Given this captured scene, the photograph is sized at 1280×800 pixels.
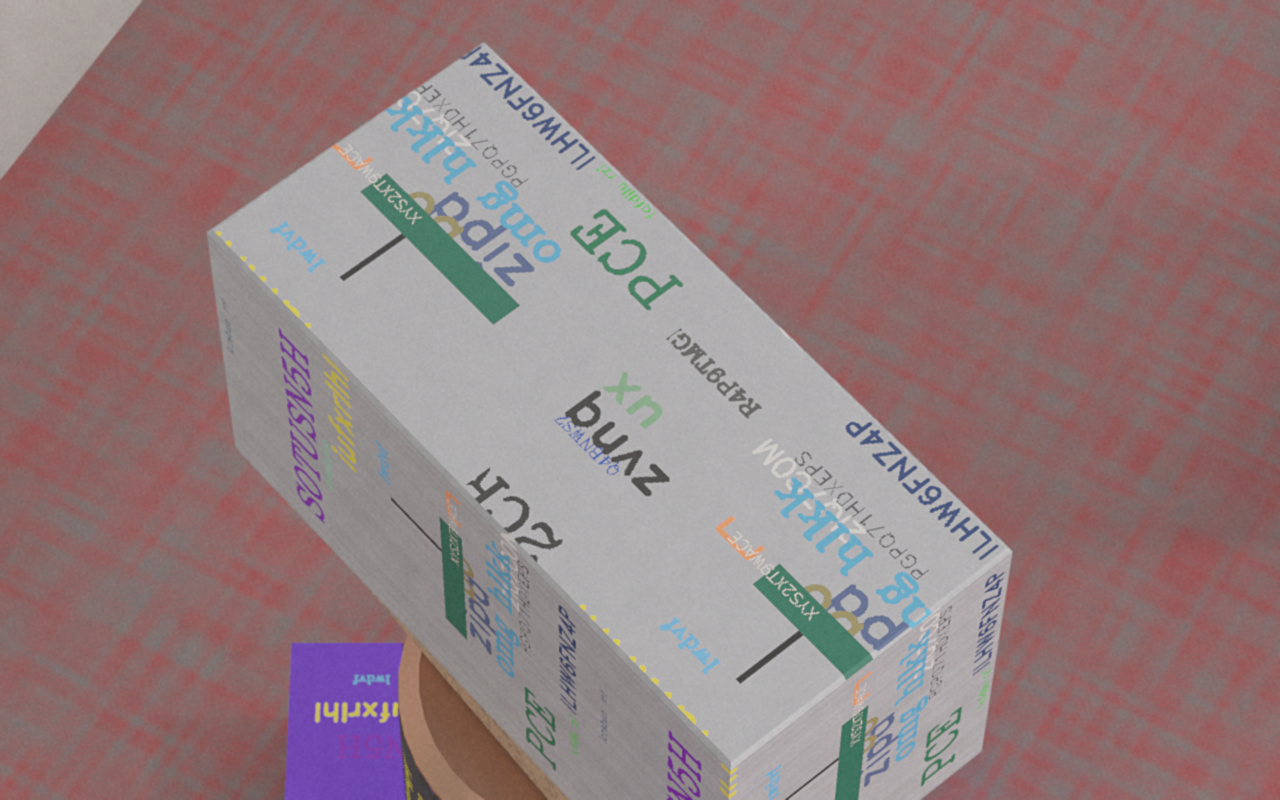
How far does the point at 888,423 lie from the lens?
113.0cm

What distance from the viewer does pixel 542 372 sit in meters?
0.766

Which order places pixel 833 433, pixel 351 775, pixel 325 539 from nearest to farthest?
pixel 833 433, pixel 325 539, pixel 351 775

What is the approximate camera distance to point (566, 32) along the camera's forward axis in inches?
46.92

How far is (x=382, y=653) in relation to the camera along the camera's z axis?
3.473ft

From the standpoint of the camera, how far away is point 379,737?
1.047m

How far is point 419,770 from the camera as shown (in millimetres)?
840

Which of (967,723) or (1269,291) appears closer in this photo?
(967,723)

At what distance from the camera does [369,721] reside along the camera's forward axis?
3.443ft

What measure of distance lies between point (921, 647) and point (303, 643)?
1.093ft

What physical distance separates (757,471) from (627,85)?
0.438 m

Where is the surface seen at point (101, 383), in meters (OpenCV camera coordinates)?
(-0.134, -0.004, 1.135)

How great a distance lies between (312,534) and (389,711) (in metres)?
0.076

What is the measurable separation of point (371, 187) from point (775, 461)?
88 millimetres

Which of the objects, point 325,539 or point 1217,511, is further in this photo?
point 1217,511

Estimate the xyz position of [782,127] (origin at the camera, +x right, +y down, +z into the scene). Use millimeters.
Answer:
(37, -70, 1176)

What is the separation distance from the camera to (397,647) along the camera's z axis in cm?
105.9

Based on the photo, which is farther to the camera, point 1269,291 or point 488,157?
point 1269,291

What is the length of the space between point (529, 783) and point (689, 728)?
107 mm

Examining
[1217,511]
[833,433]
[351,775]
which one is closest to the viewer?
[833,433]

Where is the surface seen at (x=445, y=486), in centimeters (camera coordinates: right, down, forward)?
(-3.2, 1.4, 75.9)

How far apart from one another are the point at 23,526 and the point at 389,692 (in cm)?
11.6

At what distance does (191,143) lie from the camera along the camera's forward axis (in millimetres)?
1173
